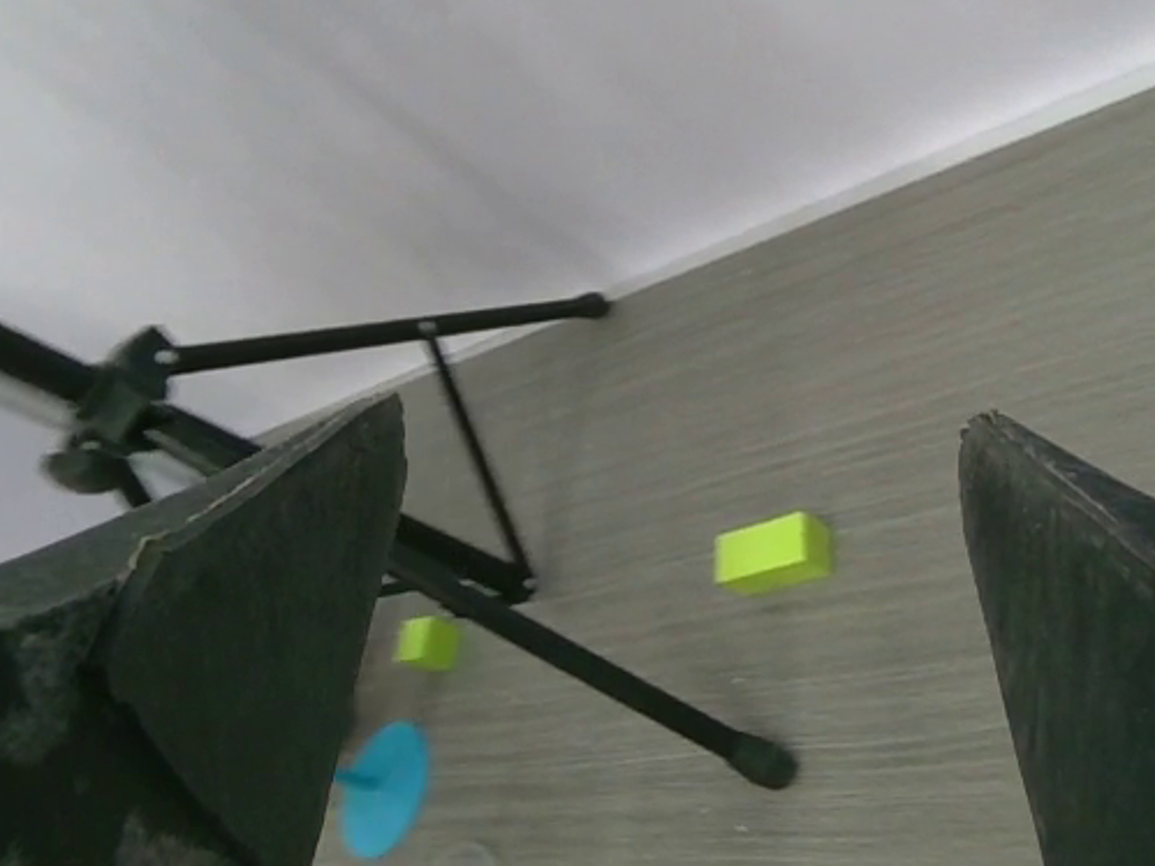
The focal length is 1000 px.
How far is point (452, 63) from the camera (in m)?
0.57
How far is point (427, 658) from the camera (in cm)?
59.7
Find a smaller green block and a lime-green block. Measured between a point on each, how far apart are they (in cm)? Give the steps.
Smaller green block: at (429, 640), depth ≈ 60.2 cm
Lime-green block: at (774, 552), depth ≈ 46.7 cm
Difference across the image ≈ 21.5 cm
Depth difference = 60.2 - 46.7 = 13.5 cm
Distance = √(difference across the image² + depth difference²) = √(21.5² + 13.5²) = 25.4 cm
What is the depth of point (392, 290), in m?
0.76
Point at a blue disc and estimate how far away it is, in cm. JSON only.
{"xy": [385, 788], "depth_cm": 58.8}
